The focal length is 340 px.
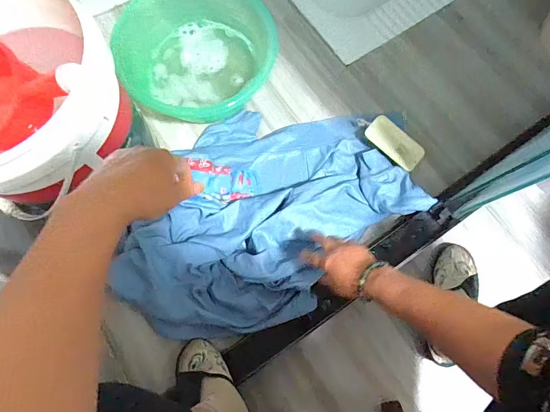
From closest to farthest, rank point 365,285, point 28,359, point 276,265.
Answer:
1. point 28,359
2. point 365,285
3. point 276,265

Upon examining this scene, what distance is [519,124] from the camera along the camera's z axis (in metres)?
0.72

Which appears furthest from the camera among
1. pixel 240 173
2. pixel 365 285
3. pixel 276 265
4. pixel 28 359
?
pixel 240 173

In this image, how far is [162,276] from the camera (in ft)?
2.10

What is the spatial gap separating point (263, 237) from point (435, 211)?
343 mm

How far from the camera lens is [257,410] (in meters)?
0.64

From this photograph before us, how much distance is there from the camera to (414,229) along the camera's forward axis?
0.68m

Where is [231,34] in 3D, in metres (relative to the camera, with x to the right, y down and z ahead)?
(-0.098, -0.390, 0.765)

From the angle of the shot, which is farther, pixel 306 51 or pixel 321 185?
pixel 306 51

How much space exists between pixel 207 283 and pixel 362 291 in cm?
33.0

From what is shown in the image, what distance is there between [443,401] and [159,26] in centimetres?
94.3

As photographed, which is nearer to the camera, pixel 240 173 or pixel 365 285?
pixel 365 285

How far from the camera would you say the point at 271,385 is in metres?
0.66

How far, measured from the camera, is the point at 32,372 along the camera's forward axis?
0.654 feet

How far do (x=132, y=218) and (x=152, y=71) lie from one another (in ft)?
1.95

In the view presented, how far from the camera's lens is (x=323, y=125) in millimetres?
747

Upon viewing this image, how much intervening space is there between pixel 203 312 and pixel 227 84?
19.42 inches

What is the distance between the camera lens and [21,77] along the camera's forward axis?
46.8cm

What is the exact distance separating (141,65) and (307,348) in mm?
697

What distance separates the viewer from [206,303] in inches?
26.32

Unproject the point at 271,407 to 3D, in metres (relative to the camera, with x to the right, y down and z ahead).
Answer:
(-0.006, 0.382, 0.641)

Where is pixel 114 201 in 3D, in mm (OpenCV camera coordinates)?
(-121, -3, 254)
